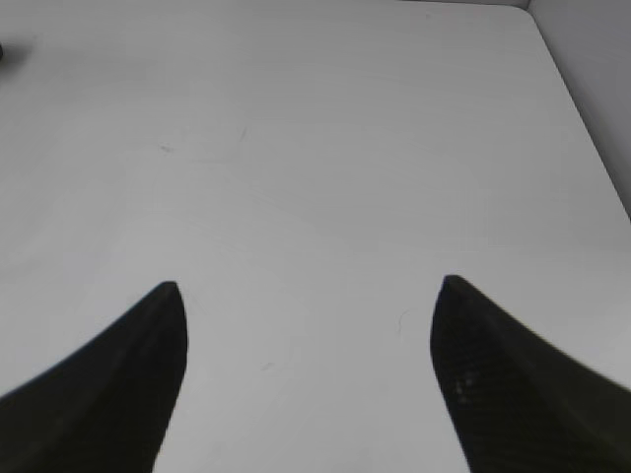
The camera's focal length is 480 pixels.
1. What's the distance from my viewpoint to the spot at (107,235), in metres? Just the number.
0.381
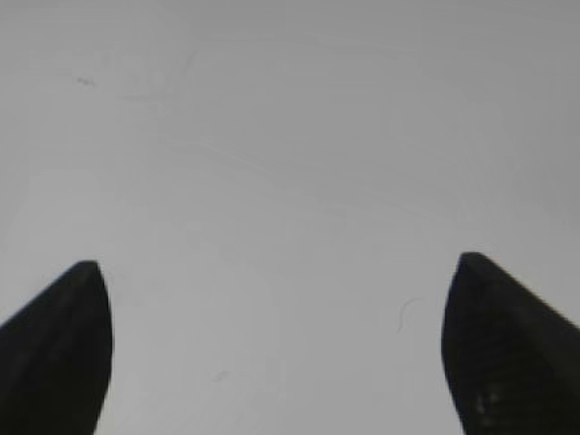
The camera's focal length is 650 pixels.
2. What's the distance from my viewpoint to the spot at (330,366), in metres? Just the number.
0.334
